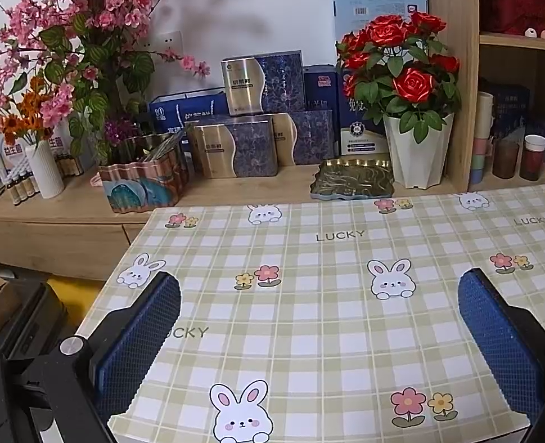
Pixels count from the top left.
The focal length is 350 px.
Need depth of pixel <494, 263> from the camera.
50.8 centimeters
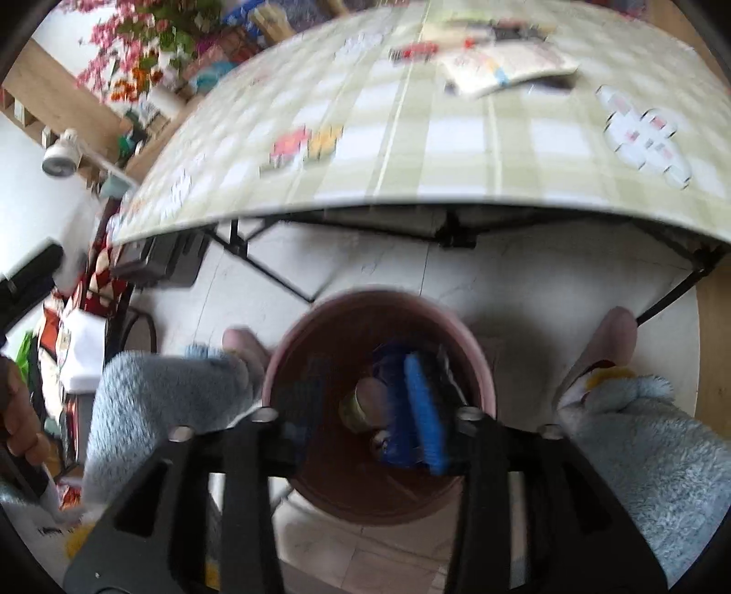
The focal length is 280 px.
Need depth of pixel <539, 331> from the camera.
51.4 centimeters
